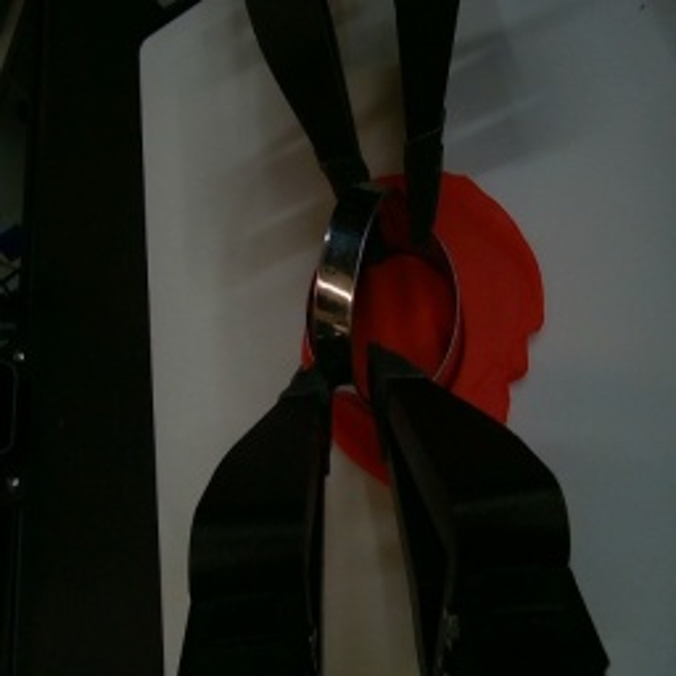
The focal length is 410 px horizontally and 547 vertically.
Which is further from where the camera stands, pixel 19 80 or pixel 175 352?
pixel 19 80

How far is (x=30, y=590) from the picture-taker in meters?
0.212

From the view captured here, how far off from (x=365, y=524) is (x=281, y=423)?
7.5 cm

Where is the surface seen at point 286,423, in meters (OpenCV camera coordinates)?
(-0.012, 0.016, 0.103)

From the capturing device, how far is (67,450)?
0.720 feet

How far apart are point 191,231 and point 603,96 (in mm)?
190

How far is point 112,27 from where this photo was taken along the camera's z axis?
0.266 meters

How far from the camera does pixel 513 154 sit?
16.7 cm

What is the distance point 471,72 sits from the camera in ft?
0.587

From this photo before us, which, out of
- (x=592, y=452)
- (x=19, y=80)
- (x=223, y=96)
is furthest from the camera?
(x=19, y=80)

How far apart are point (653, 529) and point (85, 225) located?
290 mm

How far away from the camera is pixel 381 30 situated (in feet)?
0.648

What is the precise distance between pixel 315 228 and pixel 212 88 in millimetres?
95

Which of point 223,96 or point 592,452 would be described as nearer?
point 592,452

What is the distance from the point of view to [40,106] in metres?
0.277

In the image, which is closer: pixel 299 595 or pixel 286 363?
pixel 299 595

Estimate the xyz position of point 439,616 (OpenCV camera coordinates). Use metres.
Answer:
(0.025, 0.050, 0.099)

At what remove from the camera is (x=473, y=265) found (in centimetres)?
15.7

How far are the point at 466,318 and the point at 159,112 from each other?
196 millimetres

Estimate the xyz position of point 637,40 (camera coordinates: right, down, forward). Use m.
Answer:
(0.117, -0.086, 0.159)

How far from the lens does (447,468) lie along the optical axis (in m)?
0.082

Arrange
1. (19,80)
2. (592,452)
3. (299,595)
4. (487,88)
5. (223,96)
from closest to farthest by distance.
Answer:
(299,595), (592,452), (487,88), (223,96), (19,80)
